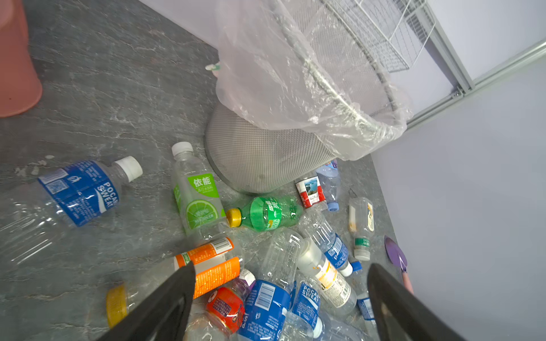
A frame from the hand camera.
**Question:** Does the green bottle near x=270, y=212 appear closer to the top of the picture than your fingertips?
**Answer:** yes

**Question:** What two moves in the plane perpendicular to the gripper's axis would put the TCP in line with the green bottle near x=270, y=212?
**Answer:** 0.9 cm left; 14.3 cm down

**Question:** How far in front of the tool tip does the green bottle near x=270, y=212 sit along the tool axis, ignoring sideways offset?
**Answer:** 22.2 cm

